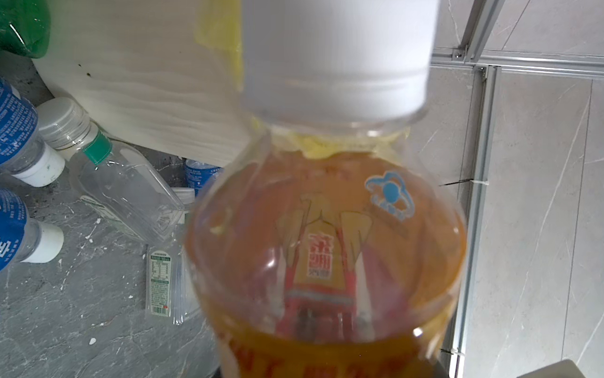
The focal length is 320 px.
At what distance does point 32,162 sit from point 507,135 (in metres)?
0.834

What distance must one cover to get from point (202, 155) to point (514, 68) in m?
0.769

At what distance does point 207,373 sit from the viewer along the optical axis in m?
0.629

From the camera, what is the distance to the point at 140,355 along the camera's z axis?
46.0 centimetres

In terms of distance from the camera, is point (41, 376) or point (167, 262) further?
point (167, 262)

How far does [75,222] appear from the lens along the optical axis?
0.346 metres

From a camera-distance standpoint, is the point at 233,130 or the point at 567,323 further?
the point at 567,323

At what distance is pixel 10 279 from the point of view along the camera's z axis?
11.93 inches

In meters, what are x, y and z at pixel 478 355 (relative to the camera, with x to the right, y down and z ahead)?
(0.405, 0.355, 0.700)

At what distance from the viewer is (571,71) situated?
0.665 meters

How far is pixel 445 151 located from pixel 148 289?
67.6cm

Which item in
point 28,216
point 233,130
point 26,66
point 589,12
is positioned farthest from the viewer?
point 589,12

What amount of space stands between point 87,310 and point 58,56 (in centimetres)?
25.2

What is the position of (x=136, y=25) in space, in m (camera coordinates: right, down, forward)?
(-0.110, -0.103, 0.220)

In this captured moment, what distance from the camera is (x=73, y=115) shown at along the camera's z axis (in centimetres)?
27.9

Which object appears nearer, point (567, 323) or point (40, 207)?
point (40, 207)

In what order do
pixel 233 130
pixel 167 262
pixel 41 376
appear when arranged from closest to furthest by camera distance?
pixel 233 130 → pixel 41 376 → pixel 167 262

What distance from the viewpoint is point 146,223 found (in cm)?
35.8

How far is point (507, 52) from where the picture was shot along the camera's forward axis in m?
0.692

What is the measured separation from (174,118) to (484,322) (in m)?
0.764

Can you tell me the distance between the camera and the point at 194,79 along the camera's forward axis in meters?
0.216

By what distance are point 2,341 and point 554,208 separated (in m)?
0.913

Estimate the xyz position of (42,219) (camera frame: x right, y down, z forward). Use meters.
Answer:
(-0.238, 0.026, 0.318)
